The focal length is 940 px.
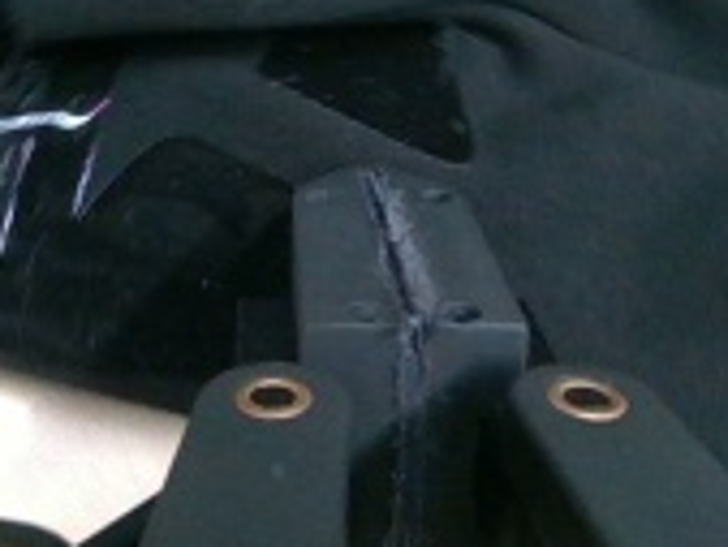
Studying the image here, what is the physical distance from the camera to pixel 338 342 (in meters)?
0.078

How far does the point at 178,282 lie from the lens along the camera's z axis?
0.317ft

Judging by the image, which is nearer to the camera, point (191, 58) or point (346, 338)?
point (346, 338)

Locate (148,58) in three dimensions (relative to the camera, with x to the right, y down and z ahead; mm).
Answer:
(-26, -26, 111)

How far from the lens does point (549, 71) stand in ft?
0.415

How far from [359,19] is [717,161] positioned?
50 millimetres

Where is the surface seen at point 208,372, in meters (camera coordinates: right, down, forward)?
(-0.016, 0.010, 0.094)

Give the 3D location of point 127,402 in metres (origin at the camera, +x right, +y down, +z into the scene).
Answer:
(-0.024, 0.013, 0.094)

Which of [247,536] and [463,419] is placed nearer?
[247,536]

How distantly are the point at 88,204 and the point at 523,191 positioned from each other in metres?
0.052

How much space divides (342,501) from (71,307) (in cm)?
4.4

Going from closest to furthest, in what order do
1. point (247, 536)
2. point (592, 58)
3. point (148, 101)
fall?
point (247, 536) < point (148, 101) < point (592, 58)

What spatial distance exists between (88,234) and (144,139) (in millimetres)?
14

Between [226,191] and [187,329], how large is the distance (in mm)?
17

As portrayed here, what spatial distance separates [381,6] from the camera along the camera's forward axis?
123 millimetres

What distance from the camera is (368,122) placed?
0.115m

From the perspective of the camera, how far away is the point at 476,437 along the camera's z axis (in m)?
0.082

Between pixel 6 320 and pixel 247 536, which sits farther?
pixel 6 320

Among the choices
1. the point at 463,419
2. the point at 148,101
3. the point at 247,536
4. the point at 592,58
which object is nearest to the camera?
the point at 247,536

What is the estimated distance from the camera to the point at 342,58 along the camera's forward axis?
4.71 inches

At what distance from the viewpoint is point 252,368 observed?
75mm

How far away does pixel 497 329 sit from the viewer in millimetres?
79

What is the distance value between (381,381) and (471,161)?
0.044 meters
